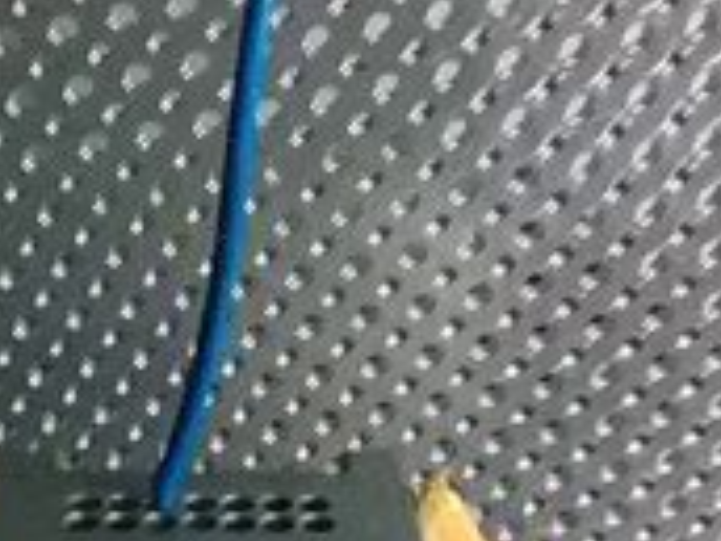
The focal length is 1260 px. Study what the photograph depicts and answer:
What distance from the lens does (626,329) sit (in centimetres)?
46.6

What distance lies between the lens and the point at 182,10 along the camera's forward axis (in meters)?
0.411

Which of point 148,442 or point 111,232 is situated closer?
point 111,232

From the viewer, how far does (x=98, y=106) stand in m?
0.416

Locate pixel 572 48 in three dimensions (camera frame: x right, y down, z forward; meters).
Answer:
(0.068, -0.072, 0.431)

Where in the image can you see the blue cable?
[241,169]

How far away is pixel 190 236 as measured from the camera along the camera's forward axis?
43.6 centimetres

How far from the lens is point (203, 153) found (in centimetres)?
42.5

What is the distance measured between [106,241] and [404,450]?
137 millimetres

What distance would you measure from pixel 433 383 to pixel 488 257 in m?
0.051

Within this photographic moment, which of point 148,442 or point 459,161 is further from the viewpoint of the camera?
point 148,442

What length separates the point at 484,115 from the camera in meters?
0.432

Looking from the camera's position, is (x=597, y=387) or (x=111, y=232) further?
(x=597, y=387)

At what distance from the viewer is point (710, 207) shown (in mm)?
455

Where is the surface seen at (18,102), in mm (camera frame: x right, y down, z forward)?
(-114, -57, 415)

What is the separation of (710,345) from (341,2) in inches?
7.16

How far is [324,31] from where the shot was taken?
0.420 m

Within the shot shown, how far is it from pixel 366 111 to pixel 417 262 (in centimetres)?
5.9
